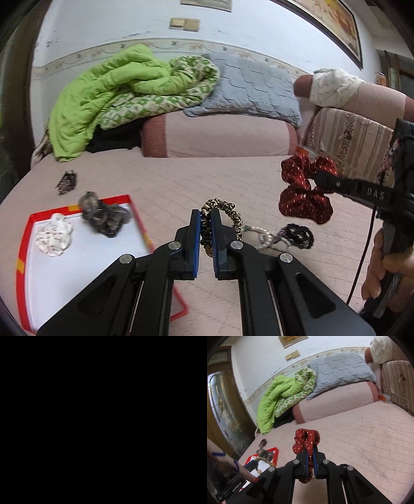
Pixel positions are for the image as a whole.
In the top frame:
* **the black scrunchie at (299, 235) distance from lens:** 26.3 centimeters
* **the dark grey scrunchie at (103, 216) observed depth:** 21.9 centimeters
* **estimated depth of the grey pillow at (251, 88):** 68.1 centimeters
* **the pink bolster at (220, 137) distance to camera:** 66.4 centimeters
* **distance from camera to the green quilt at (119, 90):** 56.9 centimeters
